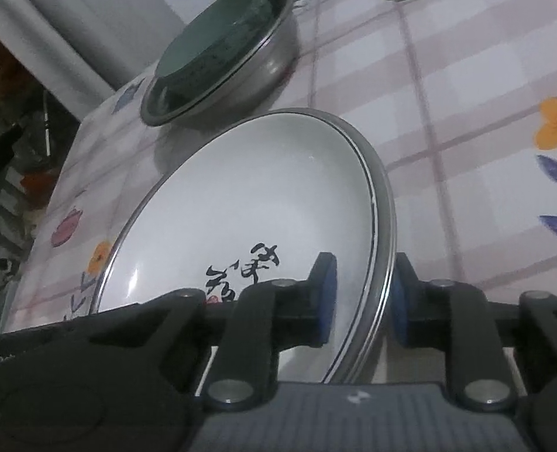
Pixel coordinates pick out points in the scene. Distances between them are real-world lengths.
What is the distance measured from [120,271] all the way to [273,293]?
0.166 meters

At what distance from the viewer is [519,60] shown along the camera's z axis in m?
0.191

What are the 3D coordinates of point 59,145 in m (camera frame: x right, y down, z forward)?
(-1.073, -0.344, 1.908)

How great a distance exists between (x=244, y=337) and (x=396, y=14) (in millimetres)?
285

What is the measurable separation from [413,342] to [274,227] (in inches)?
4.75

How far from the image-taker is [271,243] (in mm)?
204

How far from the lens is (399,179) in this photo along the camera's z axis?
20.8 cm

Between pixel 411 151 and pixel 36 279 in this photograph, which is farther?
pixel 36 279

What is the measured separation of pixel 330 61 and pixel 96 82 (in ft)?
5.212

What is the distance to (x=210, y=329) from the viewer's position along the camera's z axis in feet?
0.312

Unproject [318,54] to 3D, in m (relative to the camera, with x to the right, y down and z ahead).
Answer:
(0.029, -0.132, 0.320)

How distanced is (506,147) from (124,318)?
0.169 metres

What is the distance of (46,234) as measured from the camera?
526 millimetres

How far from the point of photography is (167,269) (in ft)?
0.773

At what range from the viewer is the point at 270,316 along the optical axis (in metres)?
0.086

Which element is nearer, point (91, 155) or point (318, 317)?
point (318, 317)

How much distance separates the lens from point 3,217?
2.264m

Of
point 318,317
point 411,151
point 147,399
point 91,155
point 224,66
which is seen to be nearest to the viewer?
point 147,399

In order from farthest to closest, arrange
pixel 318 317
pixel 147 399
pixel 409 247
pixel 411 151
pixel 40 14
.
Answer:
pixel 40 14 > pixel 411 151 > pixel 409 247 > pixel 318 317 > pixel 147 399

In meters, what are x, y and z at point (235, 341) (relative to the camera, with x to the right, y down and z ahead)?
(-0.008, 0.021, 0.077)

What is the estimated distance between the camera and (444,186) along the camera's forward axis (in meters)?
0.188

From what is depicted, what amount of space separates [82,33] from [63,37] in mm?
109

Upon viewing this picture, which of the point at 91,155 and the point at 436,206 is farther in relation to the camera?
the point at 91,155
